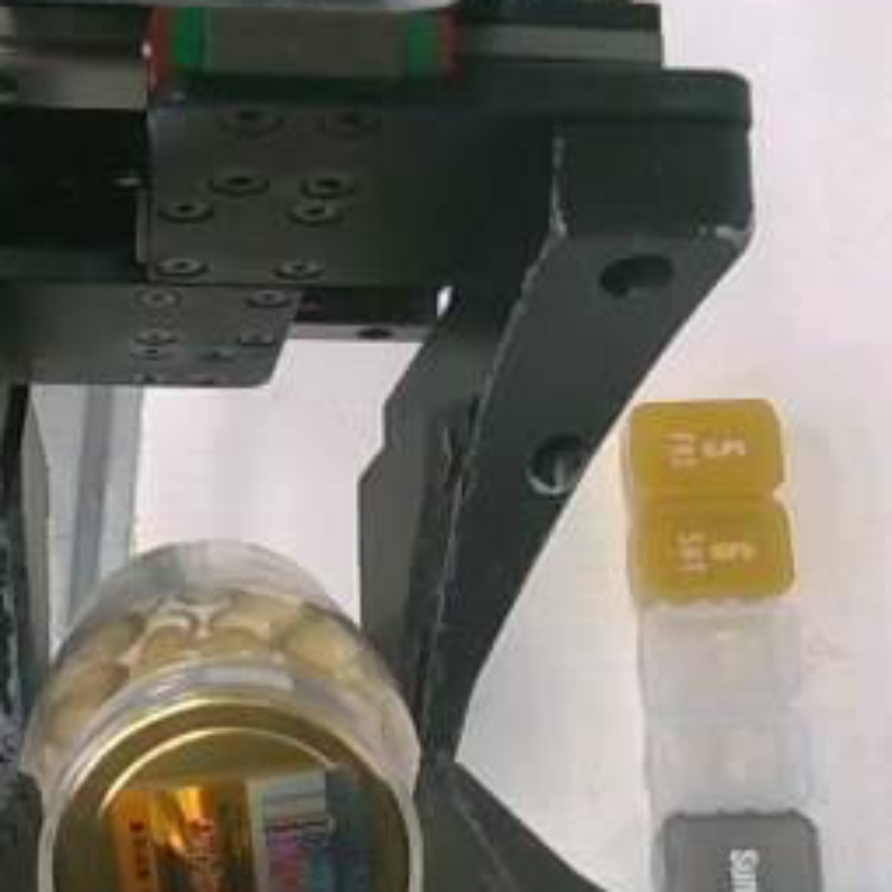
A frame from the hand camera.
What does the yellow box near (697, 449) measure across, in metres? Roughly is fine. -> 0.03 m
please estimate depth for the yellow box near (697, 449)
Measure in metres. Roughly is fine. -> 0.38 m
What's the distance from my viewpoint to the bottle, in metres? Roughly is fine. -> 0.14 m
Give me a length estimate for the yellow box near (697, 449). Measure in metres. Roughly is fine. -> 0.04 m
